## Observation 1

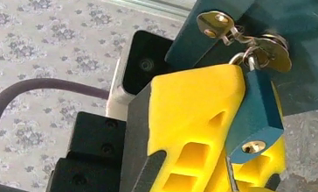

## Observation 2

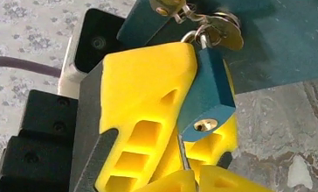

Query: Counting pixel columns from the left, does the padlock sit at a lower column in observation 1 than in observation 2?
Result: No.
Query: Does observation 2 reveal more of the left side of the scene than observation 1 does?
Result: No.
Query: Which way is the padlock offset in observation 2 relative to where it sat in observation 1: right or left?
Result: Left.
